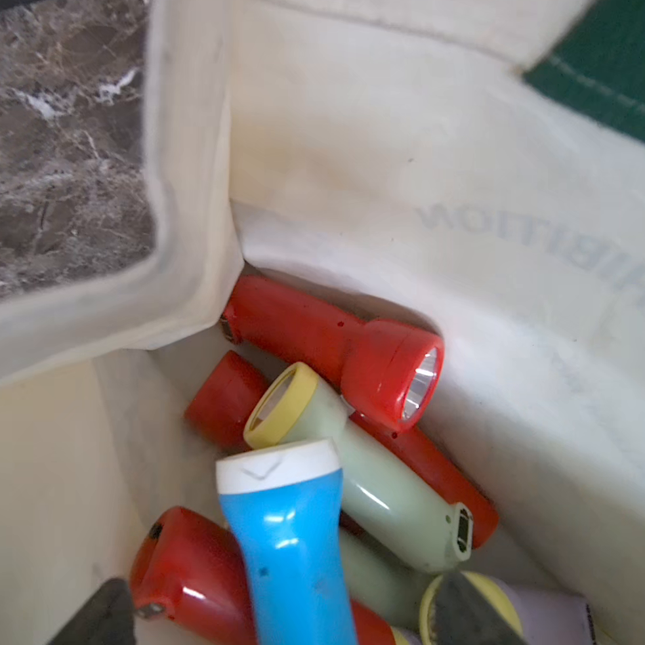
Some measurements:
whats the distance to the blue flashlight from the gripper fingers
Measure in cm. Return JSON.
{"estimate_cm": 6.5}

